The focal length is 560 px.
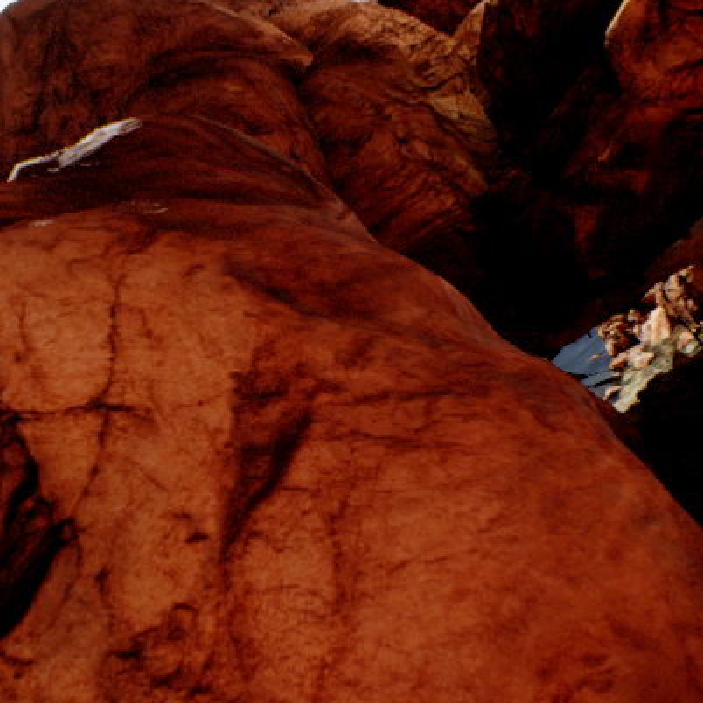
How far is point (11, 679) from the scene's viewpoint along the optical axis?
5362mm

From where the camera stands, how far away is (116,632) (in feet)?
18.3

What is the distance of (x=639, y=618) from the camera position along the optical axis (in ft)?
23.0

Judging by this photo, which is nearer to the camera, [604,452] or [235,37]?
[604,452]

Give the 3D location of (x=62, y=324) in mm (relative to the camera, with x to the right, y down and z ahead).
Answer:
(-4197, -392, 7618)

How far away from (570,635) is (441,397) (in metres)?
3.24

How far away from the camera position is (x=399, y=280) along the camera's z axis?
9.85 m

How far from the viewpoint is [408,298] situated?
9.82 metres

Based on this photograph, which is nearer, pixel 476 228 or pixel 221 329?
pixel 221 329

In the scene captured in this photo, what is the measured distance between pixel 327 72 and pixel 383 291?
686 inches

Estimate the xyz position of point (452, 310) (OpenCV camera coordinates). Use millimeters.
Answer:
(1768, -740, 10628)

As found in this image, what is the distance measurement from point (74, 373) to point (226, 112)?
15.3 metres

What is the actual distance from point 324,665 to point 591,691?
304 cm

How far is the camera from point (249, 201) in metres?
11.2

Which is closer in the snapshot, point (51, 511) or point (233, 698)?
point (233, 698)

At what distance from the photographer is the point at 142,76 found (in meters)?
21.4

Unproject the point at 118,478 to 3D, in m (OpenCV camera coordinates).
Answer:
(-3.04, 1.65, 6.87)

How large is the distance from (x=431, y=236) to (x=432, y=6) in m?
19.9

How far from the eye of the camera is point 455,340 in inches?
378

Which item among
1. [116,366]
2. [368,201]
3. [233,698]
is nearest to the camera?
[233,698]

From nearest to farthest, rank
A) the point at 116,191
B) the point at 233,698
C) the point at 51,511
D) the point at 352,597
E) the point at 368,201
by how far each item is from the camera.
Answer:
the point at 233,698 → the point at 352,597 → the point at 51,511 → the point at 116,191 → the point at 368,201

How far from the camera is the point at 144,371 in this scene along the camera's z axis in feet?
24.6

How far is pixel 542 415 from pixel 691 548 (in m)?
2.67
